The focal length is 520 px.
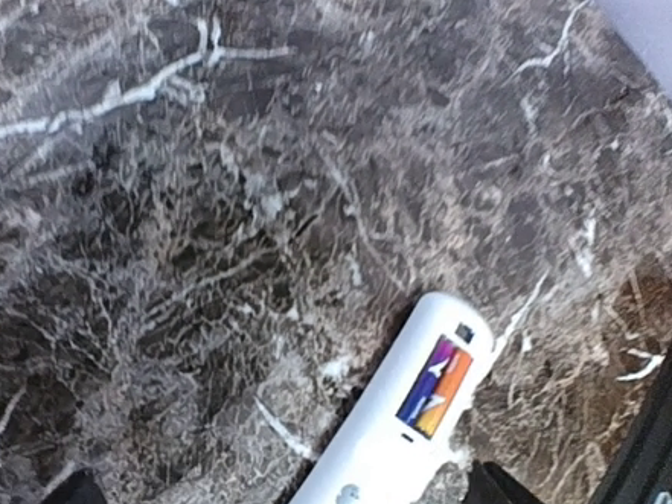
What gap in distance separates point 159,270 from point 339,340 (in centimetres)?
8.6

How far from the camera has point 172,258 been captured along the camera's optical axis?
0.22 m

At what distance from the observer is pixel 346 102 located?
27.9 cm

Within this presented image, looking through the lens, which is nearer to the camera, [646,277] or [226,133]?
[226,133]

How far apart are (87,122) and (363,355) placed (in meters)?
0.17

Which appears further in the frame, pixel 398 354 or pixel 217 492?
pixel 398 354

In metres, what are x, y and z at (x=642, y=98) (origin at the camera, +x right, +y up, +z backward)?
(0.290, 0.137, -0.418)

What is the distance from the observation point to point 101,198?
8.35 inches

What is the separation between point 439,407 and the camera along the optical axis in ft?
0.72

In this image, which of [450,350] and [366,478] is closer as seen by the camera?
[366,478]

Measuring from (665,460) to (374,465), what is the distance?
237mm

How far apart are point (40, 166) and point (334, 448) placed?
178 mm

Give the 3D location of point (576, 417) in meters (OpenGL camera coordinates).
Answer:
(0.141, -0.097, -0.274)

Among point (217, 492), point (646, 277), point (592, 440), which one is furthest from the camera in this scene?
point (646, 277)

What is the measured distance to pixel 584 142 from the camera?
0.35 m

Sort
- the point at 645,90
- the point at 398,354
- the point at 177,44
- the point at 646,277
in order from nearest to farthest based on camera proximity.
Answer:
the point at 398,354 → the point at 177,44 → the point at 646,277 → the point at 645,90

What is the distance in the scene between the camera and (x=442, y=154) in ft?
0.96

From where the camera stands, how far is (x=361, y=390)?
0.23 m

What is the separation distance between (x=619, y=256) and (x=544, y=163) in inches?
3.35

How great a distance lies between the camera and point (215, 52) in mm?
258

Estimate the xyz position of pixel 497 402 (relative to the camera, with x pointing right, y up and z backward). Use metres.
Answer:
(0.085, -0.078, -0.257)

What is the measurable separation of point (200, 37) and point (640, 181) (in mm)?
342

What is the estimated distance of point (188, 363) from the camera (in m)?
0.21
